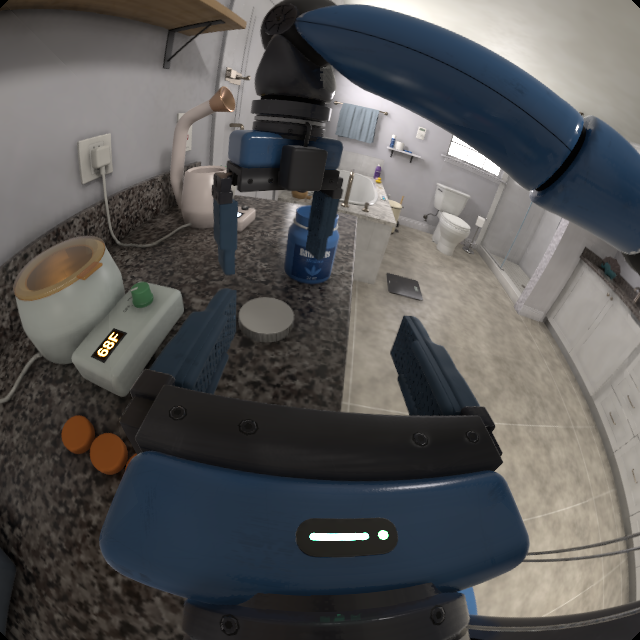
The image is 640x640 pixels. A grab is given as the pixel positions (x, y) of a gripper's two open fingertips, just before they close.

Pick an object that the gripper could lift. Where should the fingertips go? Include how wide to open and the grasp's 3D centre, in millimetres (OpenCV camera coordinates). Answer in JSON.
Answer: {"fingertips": [[231, 319], [300, 322]], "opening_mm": 90, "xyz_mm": [-69, 2, 342]}

